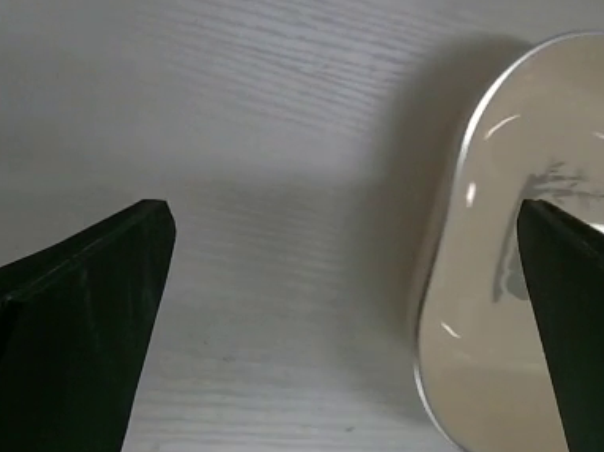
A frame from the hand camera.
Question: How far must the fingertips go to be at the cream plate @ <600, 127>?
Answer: ~13.1cm

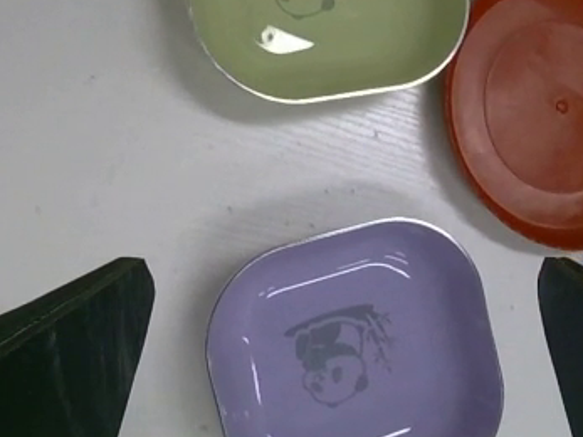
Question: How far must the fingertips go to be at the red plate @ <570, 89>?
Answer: ~29.2cm

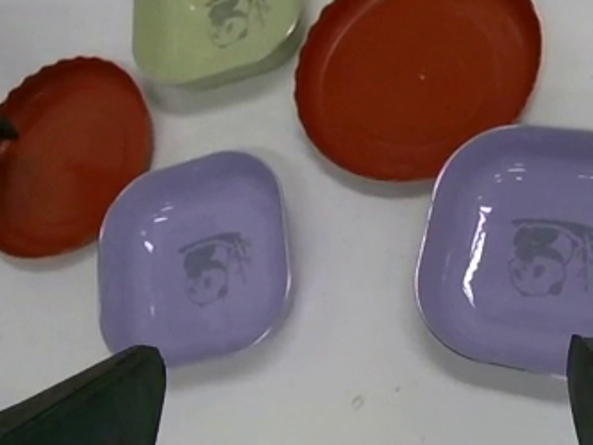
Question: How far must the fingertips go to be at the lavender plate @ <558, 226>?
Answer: ~30.5cm

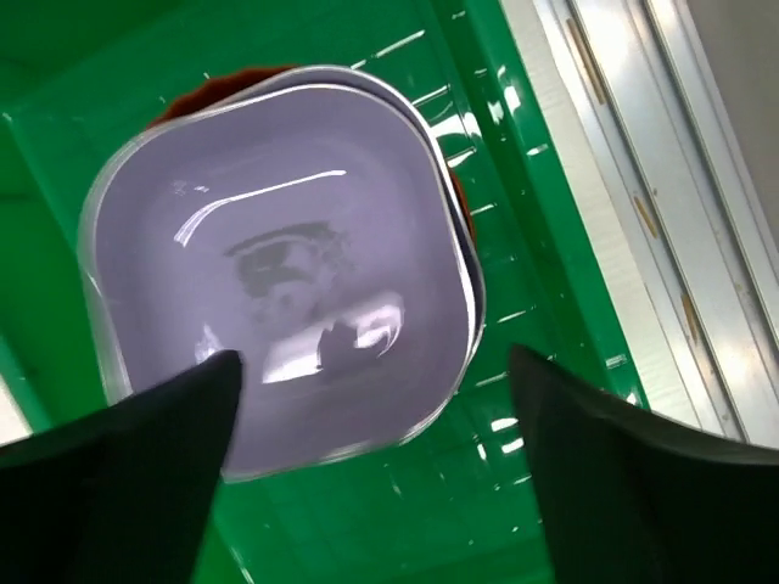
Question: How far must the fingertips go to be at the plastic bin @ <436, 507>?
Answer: ~15.0cm

